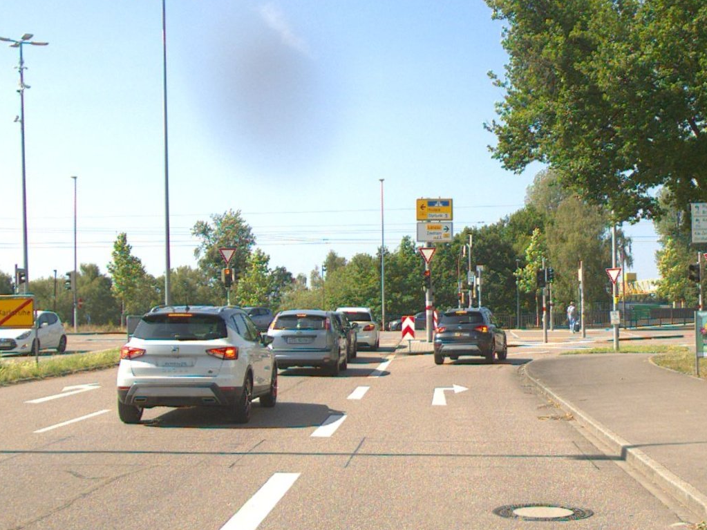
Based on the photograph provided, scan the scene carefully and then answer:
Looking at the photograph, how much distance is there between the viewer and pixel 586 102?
75.9ft

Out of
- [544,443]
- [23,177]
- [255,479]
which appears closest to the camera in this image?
[255,479]

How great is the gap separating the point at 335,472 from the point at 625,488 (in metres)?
2.76

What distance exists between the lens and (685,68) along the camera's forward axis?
83.4ft

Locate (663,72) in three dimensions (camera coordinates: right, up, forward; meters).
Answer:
(7.13, 4.24, 25.33)

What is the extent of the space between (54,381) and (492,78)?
12316 millimetres

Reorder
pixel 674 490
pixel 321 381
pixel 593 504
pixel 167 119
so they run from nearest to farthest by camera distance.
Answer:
1. pixel 593 504
2. pixel 674 490
3. pixel 321 381
4. pixel 167 119

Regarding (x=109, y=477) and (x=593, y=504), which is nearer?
(x=593, y=504)

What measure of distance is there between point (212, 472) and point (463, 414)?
6501 millimetres

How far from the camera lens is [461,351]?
1218 inches

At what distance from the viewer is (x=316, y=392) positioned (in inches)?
829

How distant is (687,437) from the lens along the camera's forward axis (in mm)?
12122

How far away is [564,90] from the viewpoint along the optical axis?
76.5 ft

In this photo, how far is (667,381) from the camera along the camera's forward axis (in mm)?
20427

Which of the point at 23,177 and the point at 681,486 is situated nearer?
the point at 681,486

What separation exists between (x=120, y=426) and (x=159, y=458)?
10.7 ft

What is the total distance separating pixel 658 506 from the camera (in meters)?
8.64

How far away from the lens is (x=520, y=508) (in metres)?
8.71

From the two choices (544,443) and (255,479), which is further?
(544,443)

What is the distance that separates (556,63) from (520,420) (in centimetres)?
967

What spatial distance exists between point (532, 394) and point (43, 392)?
356 inches

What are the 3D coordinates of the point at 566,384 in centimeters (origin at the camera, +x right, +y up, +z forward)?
(405, -216, 2092)

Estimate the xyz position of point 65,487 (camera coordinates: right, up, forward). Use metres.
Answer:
(-2.51, -1.86, 10.00)
